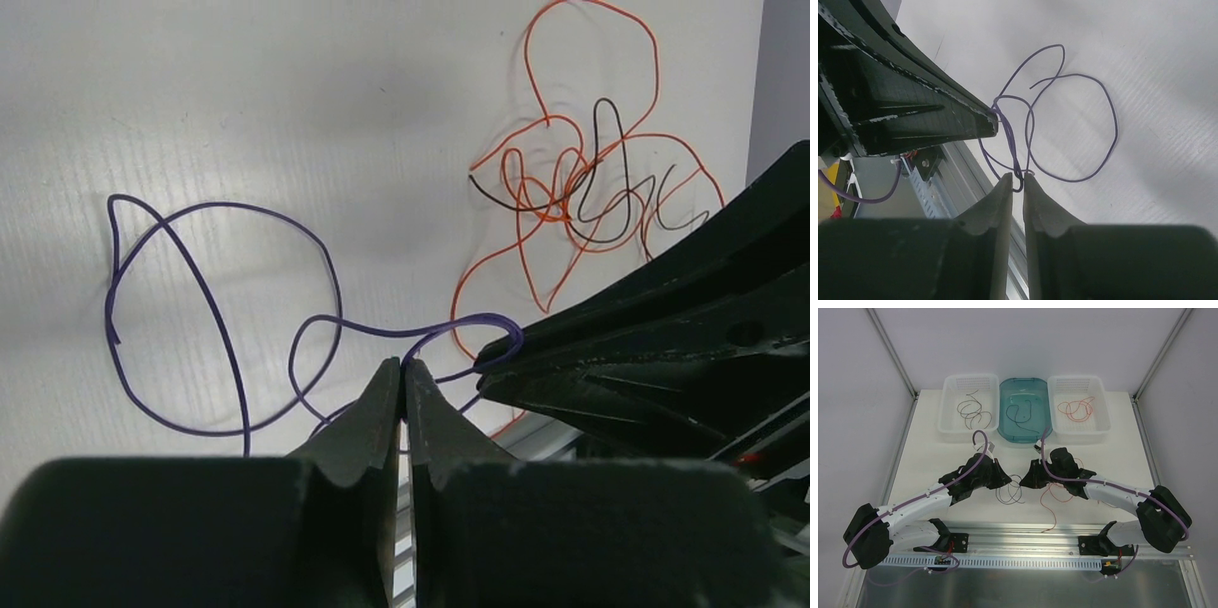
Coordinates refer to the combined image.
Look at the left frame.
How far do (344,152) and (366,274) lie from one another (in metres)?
0.062

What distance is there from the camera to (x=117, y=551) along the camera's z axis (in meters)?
0.030

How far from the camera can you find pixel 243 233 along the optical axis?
0.218m

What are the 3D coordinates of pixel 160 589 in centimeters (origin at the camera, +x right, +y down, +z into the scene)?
(-1.4, 1.6, 2.8)

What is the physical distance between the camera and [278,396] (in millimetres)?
242

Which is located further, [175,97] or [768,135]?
[768,135]

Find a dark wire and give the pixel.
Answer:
(585, 190)

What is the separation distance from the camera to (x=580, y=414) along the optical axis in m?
0.175

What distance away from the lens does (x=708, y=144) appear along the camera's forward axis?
1.611 ft

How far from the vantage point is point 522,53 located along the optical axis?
0.309m

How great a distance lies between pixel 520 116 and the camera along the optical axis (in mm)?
317

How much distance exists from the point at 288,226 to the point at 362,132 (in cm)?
6.2

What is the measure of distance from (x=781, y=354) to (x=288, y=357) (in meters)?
0.195

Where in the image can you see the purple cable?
(239,206)

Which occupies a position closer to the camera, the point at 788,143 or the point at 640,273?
the point at 640,273

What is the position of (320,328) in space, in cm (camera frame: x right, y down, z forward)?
(-4.4, 0.8, 25.0)

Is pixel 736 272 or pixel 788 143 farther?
pixel 788 143

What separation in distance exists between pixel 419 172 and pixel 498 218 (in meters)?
0.070

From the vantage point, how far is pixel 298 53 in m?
0.221
